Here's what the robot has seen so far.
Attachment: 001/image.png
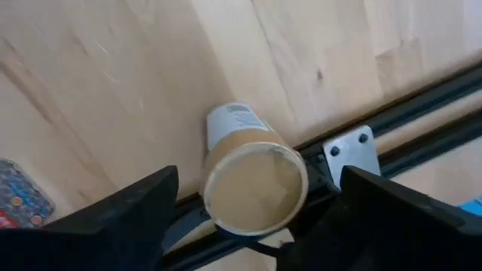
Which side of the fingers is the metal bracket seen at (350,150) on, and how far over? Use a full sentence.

Centering the tool tip on the metal bracket seen at (350,150) calls for a sideways translation of 9.4 cm to the right.

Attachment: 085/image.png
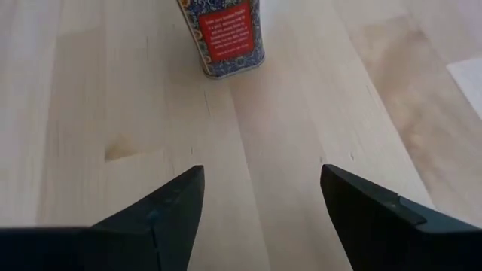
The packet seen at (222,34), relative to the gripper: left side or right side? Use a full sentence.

Measured against the claw, the packet seen at (222,34) lies left.

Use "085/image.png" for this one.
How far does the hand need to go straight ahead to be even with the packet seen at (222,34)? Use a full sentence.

The approach-axis offset between the TCP and the packet seen at (222,34) is 6.2 cm.

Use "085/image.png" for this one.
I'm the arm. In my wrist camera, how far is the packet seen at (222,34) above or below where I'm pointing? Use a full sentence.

The vertical component of the packet seen at (222,34)'s offset from the gripper axis, in the wrist image, is 6.2 cm up.

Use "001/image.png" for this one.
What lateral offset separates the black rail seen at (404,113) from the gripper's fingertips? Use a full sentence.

The sideways correction needed to align the end effector with the black rail seen at (404,113) is 14.9 cm to the right.

